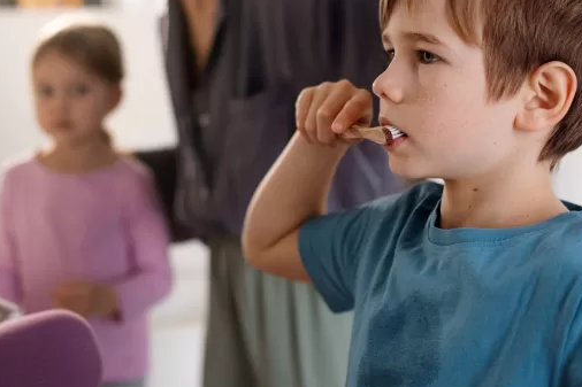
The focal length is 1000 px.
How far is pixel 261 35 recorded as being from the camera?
45.0 inches

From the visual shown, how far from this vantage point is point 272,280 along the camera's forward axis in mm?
1209

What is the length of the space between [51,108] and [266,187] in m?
0.79

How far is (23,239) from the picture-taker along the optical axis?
5.03ft

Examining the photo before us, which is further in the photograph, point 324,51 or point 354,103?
point 324,51

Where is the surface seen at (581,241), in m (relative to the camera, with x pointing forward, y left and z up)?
(0.63, -0.18, -0.03)

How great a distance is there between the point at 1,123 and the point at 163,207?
986mm

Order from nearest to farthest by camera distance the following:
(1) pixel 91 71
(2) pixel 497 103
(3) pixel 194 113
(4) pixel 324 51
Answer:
1. (2) pixel 497 103
2. (4) pixel 324 51
3. (3) pixel 194 113
4. (1) pixel 91 71

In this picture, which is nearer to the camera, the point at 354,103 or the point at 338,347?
the point at 354,103

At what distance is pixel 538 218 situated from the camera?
2.30 feet

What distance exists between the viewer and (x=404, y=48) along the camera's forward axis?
0.69m

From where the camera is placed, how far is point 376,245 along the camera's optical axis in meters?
0.78

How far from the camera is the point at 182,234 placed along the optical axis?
1.53 metres

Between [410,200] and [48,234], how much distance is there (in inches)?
33.0

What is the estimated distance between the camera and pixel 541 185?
0.71 m

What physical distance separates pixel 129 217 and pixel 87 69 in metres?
0.25

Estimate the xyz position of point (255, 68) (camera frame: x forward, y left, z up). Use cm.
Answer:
(117, 4, 15)

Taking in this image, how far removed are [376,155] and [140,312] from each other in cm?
53

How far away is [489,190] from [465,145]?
5 cm

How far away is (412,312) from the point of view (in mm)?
698

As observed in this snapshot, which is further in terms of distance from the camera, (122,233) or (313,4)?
(122,233)

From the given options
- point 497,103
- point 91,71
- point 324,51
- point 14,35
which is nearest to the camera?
point 497,103

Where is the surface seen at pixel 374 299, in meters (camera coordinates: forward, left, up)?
(0.75, -0.06, -0.08)
